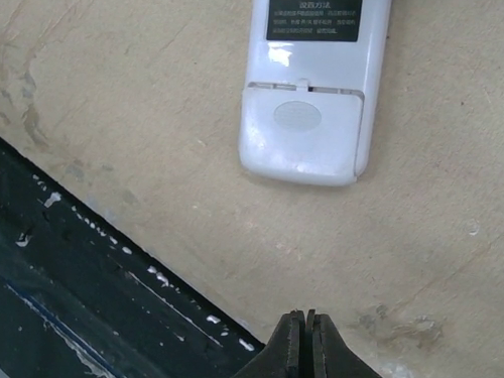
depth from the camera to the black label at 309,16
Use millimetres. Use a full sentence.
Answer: Measured from the camera, the black label at 309,16 is 165 millimetres away.
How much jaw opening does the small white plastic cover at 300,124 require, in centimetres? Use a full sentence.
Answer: The breadth of the small white plastic cover at 300,124 is about 4.8 centimetres.
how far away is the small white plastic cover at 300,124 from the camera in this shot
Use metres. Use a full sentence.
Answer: The estimated depth of the small white plastic cover at 300,124 from the camera is 0.169 metres.
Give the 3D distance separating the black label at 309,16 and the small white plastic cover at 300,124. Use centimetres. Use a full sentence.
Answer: The vector from the black label at 309,16 to the small white plastic cover at 300,124 has a length of 4.0 centimetres.
